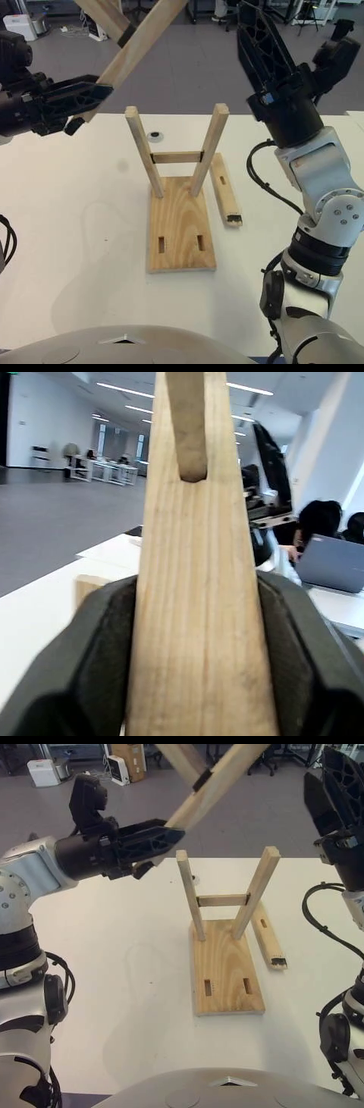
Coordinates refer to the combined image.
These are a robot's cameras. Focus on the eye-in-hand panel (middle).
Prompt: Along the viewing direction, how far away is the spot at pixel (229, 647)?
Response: around 72 mm

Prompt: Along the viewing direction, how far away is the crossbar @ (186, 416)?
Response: around 87 mm

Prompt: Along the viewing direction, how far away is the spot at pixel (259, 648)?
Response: around 71 mm

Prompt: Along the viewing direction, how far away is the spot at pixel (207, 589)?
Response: around 82 mm

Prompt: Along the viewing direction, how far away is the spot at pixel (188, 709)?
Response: around 66 mm

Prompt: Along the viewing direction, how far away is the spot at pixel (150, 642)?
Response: around 74 mm

